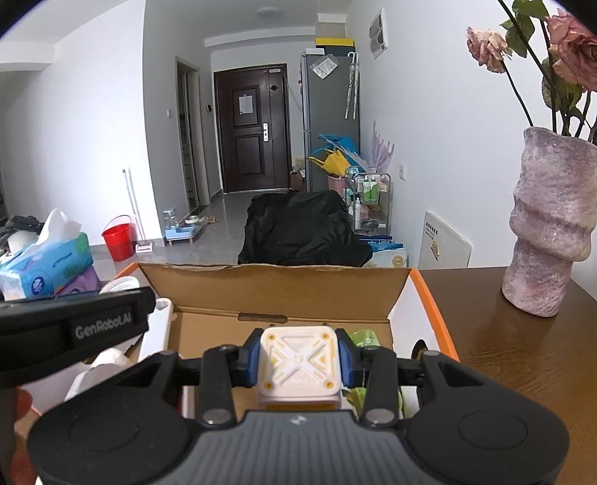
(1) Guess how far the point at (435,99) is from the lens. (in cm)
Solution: approx. 97.1 centimeters
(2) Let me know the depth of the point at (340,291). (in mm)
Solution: approx. 293 millimeters
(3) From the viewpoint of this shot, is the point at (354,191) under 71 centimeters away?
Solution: no
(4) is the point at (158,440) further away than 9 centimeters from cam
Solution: no
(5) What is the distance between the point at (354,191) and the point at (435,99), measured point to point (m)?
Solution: approx. 0.863 meters
